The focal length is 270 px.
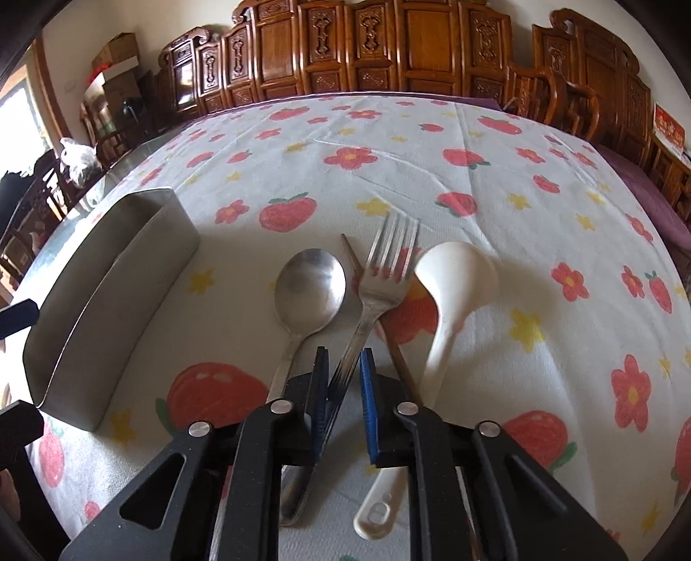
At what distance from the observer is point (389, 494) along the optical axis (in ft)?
0.293

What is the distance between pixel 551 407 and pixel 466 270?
0.091m

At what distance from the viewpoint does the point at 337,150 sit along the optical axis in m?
0.277

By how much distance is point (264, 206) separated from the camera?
0.740 feet

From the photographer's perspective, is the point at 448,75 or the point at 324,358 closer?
the point at 324,358

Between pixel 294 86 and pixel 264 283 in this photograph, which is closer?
pixel 264 283

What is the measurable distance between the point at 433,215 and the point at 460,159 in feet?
0.373

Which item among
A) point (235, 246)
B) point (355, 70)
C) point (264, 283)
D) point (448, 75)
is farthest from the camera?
point (355, 70)

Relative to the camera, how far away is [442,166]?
0.236 metres

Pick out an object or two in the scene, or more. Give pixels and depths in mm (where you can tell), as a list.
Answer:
- metal fork [385,276]: 158 mm
- metal tray [108,276]
- metal spoon [311,289]: 150 mm
- white ladle spoon [454,281]: 127 mm

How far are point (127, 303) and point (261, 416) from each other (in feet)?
0.481

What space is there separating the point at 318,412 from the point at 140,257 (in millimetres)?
163

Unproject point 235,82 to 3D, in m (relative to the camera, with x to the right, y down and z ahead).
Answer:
(-0.581, -1.123, 1.008)

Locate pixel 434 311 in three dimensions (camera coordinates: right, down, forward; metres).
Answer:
(0.051, 0.011, 0.144)

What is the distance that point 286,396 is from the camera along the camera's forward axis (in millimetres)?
88

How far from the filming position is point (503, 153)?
0.834 feet

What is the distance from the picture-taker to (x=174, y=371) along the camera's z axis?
0.454 ft

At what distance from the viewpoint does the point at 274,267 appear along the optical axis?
0.585ft
